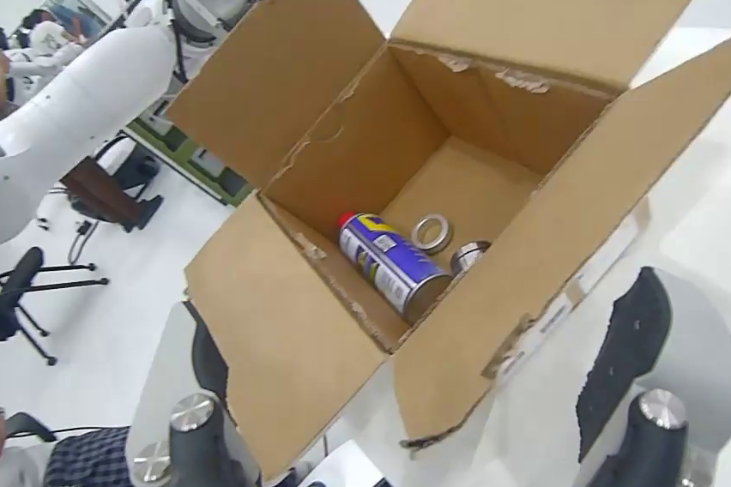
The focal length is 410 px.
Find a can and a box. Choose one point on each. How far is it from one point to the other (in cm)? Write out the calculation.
Can: at (405, 275), depth ≈ 41.3 cm
Box: at (497, 112), depth ≈ 41.3 cm
Difference in the image plane ≈ 19.1 cm
Depth difference = 41.3 - 41.3 = 0.0 cm
Total distance = sqrt(difference in the image plane^2 + depth difference^2) = sqrt(19.1^2 + 0.0^2) = 19.1 cm
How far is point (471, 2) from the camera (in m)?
0.381
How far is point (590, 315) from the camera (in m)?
0.372
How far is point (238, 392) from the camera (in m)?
0.327
